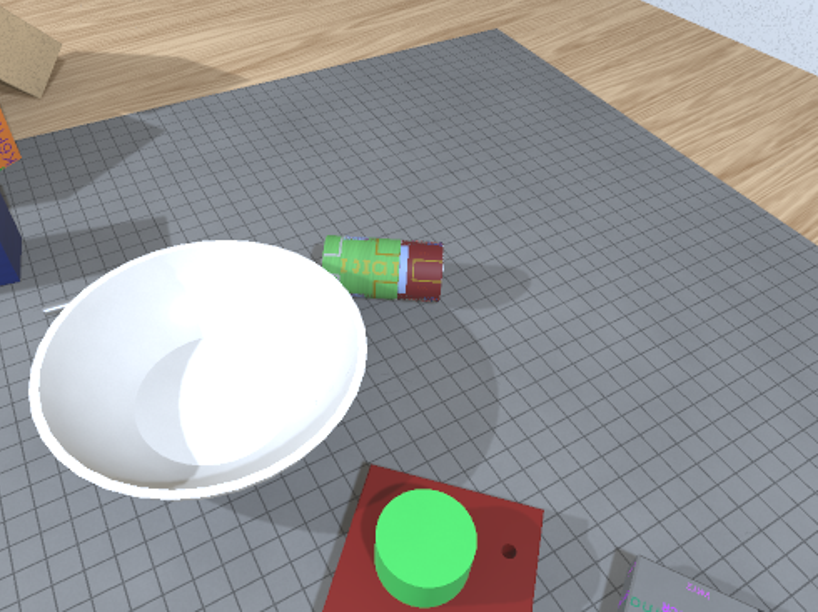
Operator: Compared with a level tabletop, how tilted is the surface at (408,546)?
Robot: About 0 degrees.
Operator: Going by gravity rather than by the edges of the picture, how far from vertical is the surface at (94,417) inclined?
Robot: About 44 degrees.
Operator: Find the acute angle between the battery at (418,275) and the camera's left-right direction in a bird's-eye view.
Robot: About 2 degrees.
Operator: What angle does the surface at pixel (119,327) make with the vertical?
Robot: About 39 degrees.
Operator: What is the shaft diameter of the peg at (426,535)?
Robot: About 1 inch.
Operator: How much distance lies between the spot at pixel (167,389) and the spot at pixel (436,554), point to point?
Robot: About 5 inches.
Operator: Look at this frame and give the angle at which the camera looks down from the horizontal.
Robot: About 47 degrees.
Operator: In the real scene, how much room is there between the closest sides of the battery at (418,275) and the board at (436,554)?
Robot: About 3 inches.
